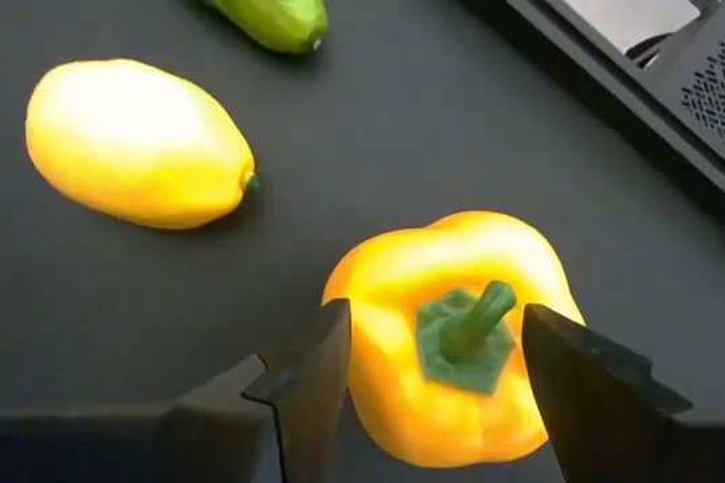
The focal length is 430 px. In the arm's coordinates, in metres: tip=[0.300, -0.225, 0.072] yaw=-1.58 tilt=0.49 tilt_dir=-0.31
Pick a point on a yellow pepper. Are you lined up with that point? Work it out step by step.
Yellow pepper: pixel (439, 282)
Where the gripper would land: (437, 316)
Offset right in the image ≈ 0.002 m
Offset up in the image ≈ 0.009 m
Image right, in the arm's axes = (cos(yaw), sin(yaw)) = (cos(-1.58), sin(-1.58)) = (-0.009, -1.000)
Image up, in the arm's axes = (-sin(yaw), cos(yaw)) = (1.000, -0.009)
Move = offset right × image right + offset up × image up = 0.002 × (-0.009, -1.000) + 0.009 × (1.000, -0.009) = (0.009, -0.002) m
Goal = tip + move = (0.300, -0.225) + (0.009, -0.002) = (0.309, -0.227) m
Length of the move = √(0.009² + (-0.002)²) = 0.009 m
Lined up (within 0.02 m)? 0.009 < 0.02, so yes
